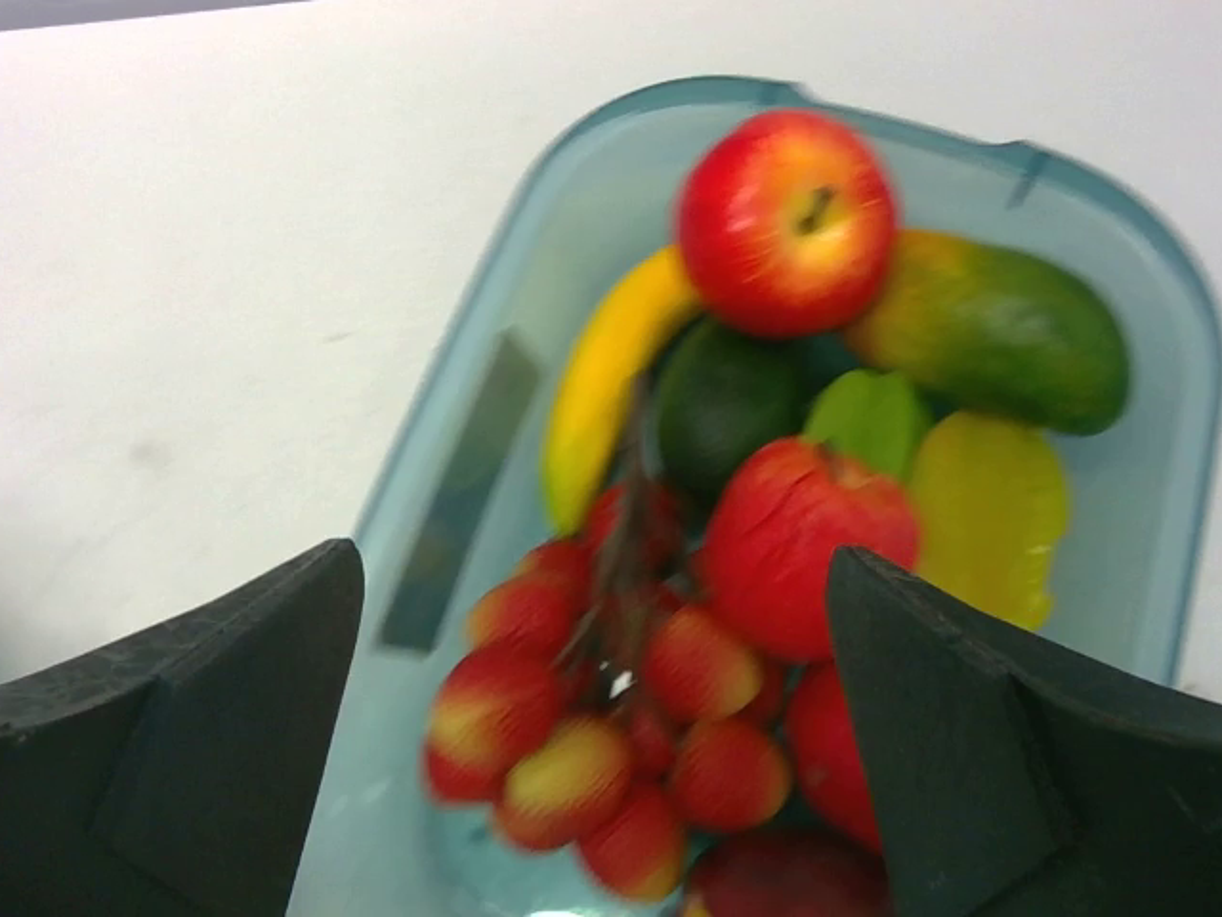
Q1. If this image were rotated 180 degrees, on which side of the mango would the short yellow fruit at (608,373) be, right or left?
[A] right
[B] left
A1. A

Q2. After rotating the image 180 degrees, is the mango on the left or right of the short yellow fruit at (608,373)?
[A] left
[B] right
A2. A

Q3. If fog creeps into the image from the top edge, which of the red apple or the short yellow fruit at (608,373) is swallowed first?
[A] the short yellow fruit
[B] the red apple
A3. B

